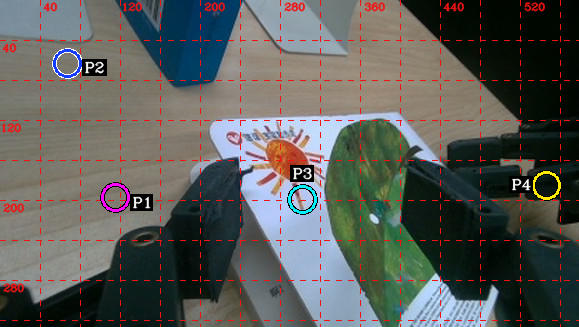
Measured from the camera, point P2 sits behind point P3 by 39 millimeters.
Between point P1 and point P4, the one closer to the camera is point P1.
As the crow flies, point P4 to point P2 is 289 millimeters.
